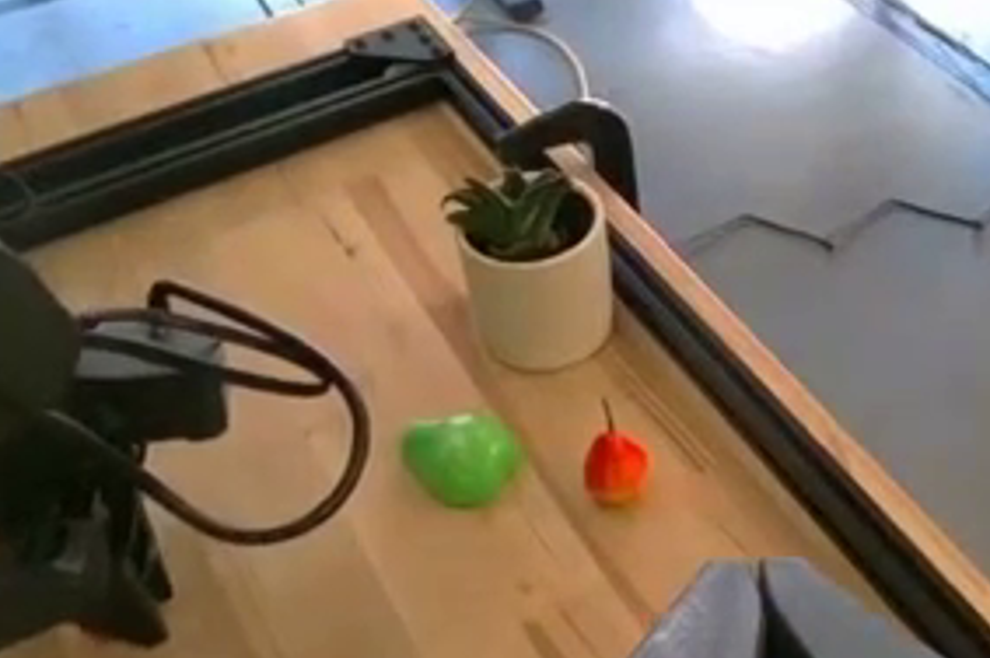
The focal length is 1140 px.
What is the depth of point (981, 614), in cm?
47.0
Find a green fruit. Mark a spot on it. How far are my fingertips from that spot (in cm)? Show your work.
Where the fingertips would meet: pixel (771, 595), depth: about 10.9 cm
Green fruit: pixel (463, 460), depth: about 53.8 cm
Ahead = object depth - fingertip depth = 53.8 - 10.9 = 42.9 cm
Right of the fingertips: about -10.4 cm
Down from the fingertips: about 0.9 cm
Straight-line distance = sqrt(ahead^2 + right^2 + down^2) = sqrt(42.9^2 + (-10.4)^2 + 0.9^2) = 44.2 cm
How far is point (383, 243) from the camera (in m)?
0.679
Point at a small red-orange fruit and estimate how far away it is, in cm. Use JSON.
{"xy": [620, 467], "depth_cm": 52.7}
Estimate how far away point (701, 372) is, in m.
0.584
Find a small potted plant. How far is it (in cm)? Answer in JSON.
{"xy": [533, 264], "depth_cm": 54.9}
